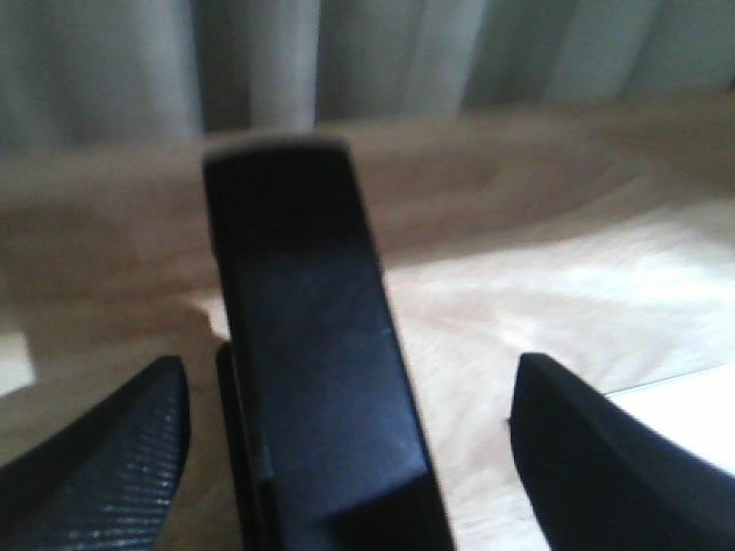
The scene depth at the light-wood top board at <518, 288> is 0.24 meters.
From the viewpoint of this photo, point <490, 493> is 0.18 meters away.
The distance between the lens and the stapler at <302, 346> is 0.13 meters.
Looking at point <422, 300> and point <57, 505>, what sits nearer the lens is point <57, 505>.
Judging by eye, point <151, 209> is 0.24 meters from the camera.
The range from the camera to point <140, 137> is 0.31 meters.
The z-distance from the camera to point <518, 229> is 0.26 meters.
